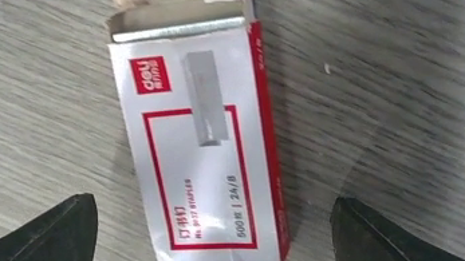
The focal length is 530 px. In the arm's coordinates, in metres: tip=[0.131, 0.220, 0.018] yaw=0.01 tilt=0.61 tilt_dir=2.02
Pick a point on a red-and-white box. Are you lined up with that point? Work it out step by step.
Red-and-white box: at (188, 46)
Where the gripper would land if lowered vertically: (213, 209)
Offset right in the picture ~ -0.005 m
Offset up in the picture ~ 0.046 m
Picture right, in the arm's axes = (cos(yaw), sin(yaw)) = (cos(0.01), sin(0.01)) = (1.000, 0.010)
Picture up, in the arm's axes = (-sin(yaw), cos(yaw)) = (-0.010, 1.000)
Move = offset right * picture right + offset up * picture up = -0.005 * (1.000, 0.010) + 0.046 * (-0.010, 1.000) = (-0.005, 0.046) m
Target = tip + move = (0.131, 0.220) + (-0.005, 0.046) = (0.126, 0.266) m
Length of the move = sqrt((-0.005)**2 + 0.046**2) = 0.046 m
Lined up (within 0.02 m)? 0.046 >= 0.02, so no
